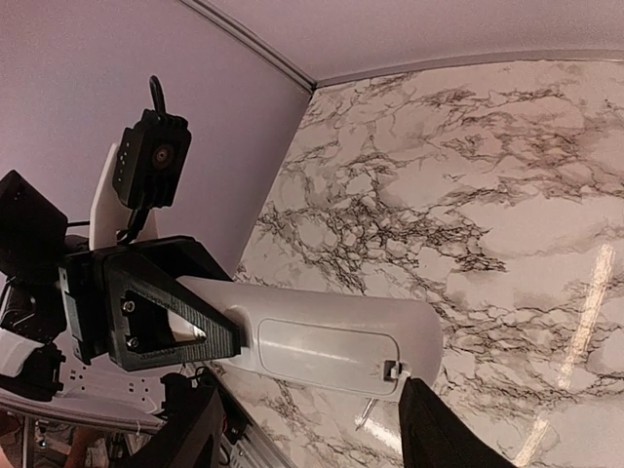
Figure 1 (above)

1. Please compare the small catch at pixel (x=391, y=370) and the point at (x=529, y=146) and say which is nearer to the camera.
The small catch at pixel (x=391, y=370), by the look of it.
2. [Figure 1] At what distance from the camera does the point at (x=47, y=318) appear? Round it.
Around 22 cm.
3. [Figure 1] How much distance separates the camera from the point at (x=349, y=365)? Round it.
That's 12 cm.
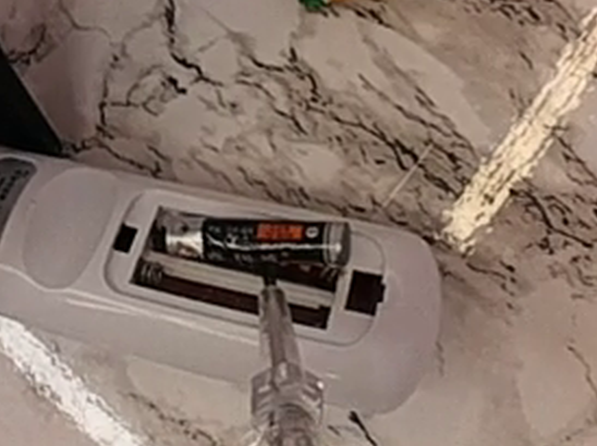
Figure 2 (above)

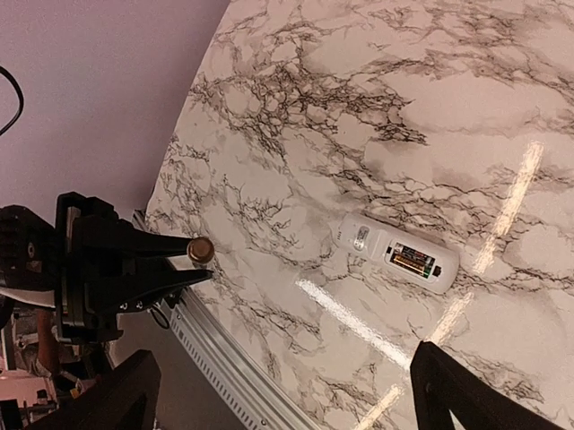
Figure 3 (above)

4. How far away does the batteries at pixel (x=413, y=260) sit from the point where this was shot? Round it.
Its depth is about 29 cm.
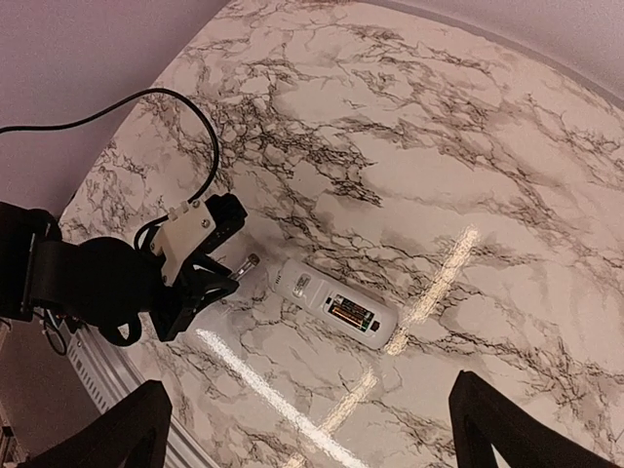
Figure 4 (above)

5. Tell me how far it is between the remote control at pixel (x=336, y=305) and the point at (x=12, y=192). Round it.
Just about 69 cm.
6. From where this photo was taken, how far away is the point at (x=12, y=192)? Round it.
It's 52 cm away.
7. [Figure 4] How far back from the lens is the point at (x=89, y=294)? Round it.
It's 17 cm away.
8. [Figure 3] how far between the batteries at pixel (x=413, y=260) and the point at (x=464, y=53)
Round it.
roughly 24 cm
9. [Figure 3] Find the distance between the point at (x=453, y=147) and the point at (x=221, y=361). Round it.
roughly 48 cm
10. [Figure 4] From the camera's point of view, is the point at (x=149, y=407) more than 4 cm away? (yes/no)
Yes
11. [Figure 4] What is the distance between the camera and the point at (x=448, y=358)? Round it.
That's 31 cm.
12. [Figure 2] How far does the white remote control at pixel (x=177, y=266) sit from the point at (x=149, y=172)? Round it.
4 cm or so.
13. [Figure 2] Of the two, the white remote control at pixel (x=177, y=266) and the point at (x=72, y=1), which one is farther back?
The point at (x=72, y=1) is further away.
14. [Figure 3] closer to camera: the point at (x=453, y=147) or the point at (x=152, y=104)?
The closer one is the point at (x=453, y=147).
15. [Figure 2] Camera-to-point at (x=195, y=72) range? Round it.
It's 20 cm away.
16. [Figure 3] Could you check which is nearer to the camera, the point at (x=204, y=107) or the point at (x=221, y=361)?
Pretty sure it's the point at (x=221, y=361).
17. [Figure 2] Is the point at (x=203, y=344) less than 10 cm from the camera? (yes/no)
No
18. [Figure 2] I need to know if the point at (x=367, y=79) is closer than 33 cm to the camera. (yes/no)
Yes
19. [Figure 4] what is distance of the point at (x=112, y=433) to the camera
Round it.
Looks like 6 cm.
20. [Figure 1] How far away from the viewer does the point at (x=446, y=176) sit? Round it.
Estimated at 44 cm.
